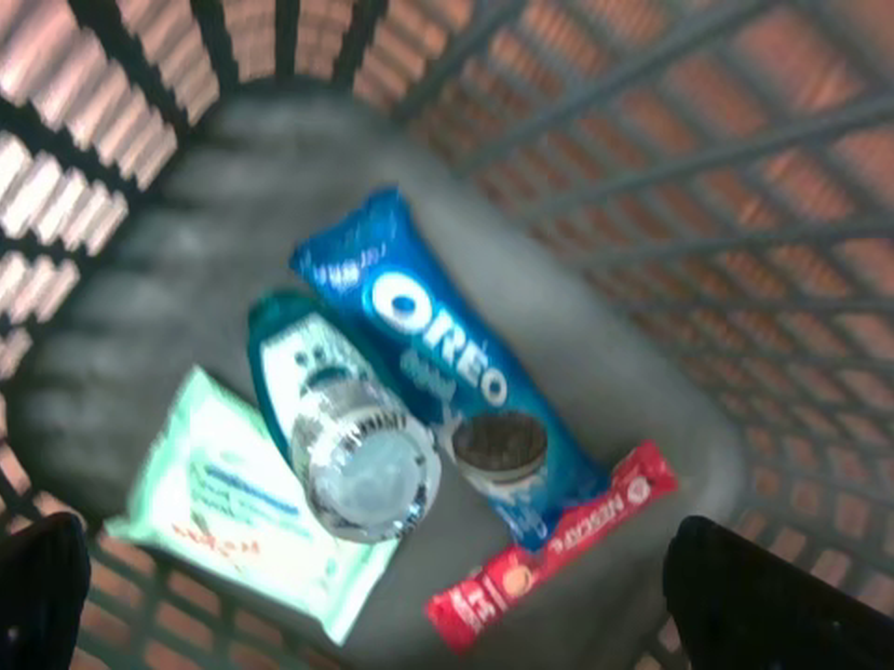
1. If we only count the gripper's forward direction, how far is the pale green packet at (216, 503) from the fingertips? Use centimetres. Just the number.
14.1
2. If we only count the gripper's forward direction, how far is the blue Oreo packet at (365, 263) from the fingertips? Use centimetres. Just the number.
19.1
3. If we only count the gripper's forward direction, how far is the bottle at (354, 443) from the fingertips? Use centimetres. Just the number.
3.8
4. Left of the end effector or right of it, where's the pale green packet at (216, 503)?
left
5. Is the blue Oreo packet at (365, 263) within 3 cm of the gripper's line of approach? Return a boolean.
true
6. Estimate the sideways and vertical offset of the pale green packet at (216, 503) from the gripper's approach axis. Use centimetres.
7.0 to the left, 11.6 down
